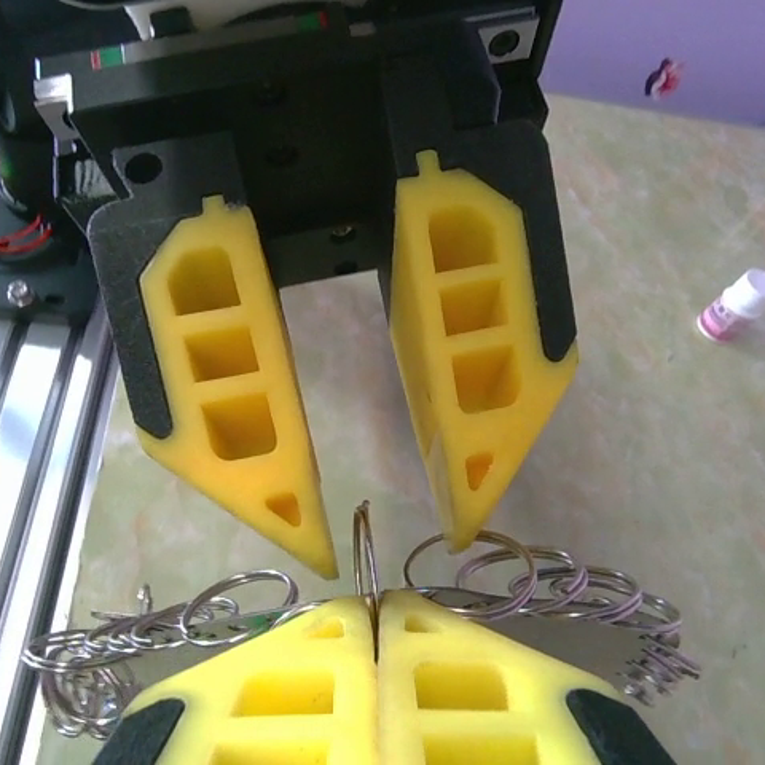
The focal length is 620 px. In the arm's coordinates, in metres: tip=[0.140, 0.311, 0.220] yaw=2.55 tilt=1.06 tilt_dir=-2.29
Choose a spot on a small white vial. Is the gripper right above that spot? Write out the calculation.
Small white vial: pixel (757, 290)
Spot straight below the gripper: (269, 752)
Offset right in the picture ≈ 0.298 m
Offset up in the picture ≈ 0.257 m
Picture right, in the arm's axes = (cos(yaw), sin(yaw)) = (cos(2.55), sin(2.55)) = (-0.830, 0.558)
Picture up, in the arm's axes = (-sin(yaw), cos(yaw)) = (-0.558, -0.830)
Move = offset right × picture right + offset up × picture up = 0.298 × (-0.830, 0.558) + 0.257 × (-0.558, -0.830) = (-0.391, -0.047) m
New position = tip + move = (0.140, 0.311) + (-0.391, -0.047) = (-0.251, 0.264) m
Distance to move = √((-0.391)² + (-0.047)²) = 0.394 m
Lined up (within 0.02 m)? 0.394 ≥ 0.02, so no
